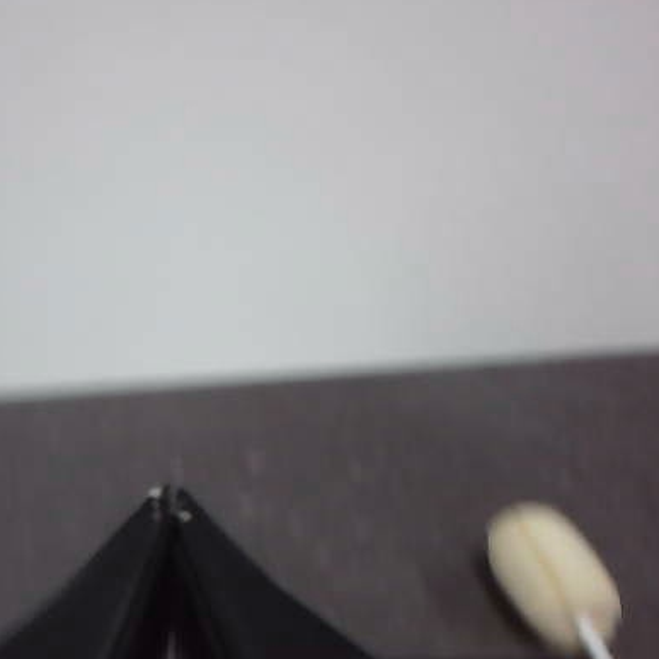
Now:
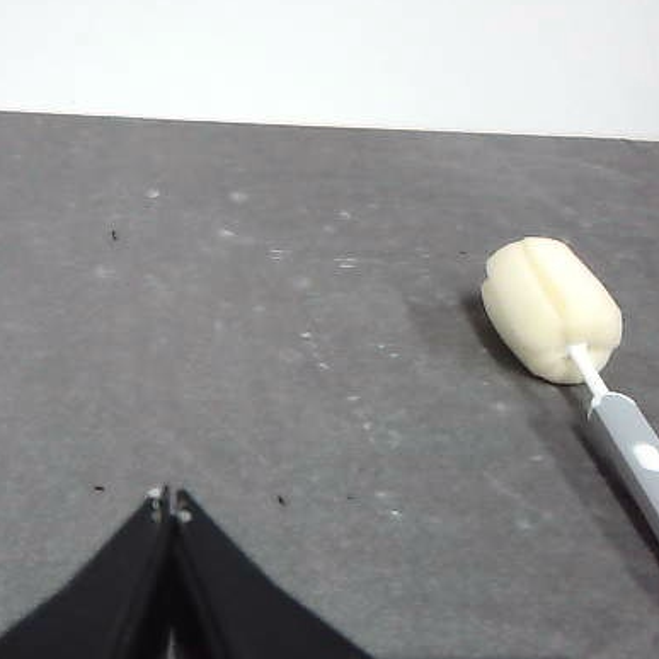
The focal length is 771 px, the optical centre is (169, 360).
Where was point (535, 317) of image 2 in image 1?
[539, 593]
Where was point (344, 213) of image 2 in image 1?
[357, 475]
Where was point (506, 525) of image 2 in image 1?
out of view
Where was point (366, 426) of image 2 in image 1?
out of view
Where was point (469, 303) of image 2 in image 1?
[478, 562]
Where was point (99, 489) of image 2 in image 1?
out of view
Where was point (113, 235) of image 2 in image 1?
hidden
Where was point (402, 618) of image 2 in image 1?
out of view
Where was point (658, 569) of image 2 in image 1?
out of view
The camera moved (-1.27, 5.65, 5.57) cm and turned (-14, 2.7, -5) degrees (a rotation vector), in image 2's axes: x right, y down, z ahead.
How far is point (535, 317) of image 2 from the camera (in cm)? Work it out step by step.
Same point in image 1: (539, 593)
Lens distortion: small
Without the rotation = (539, 593) rotated by (14, -2.7, 5) degrees = (467, 423)
Disparity in y = 423 − 317 = 106 px
Pixels from centre = 423 − 360 = 63 px
Depth = (focal length × move down − pixels from centre × move ahead) ÷ disparity = (771 × 5.65 − 63 × 5.57) ÷ 106 = (4356.15 − 350.91) ÷ 106 = 4005.24 ÷ 106 = 37.8 cm
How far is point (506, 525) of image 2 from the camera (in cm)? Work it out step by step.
Same point in image 1: out of view, so can't triangulate
Depth by eye ≈ 29.9 cm
